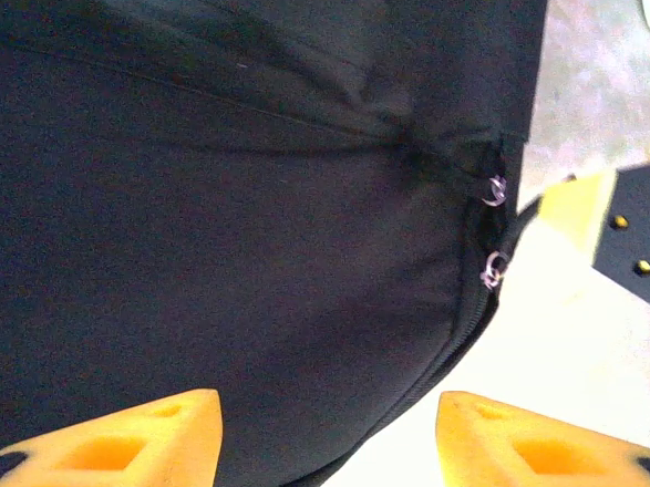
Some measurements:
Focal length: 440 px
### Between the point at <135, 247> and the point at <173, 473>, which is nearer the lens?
It looks like the point at <173, 473> is nearer.

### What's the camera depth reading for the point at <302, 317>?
7.6 inches from the camera.

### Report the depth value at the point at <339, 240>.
Looks like 7.8 inches.

